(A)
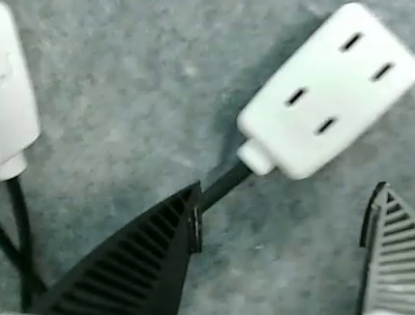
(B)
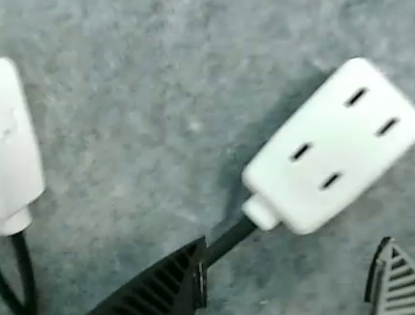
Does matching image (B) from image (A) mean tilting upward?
yes
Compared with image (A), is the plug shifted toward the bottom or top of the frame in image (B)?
bottom
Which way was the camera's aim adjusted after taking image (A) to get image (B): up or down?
up
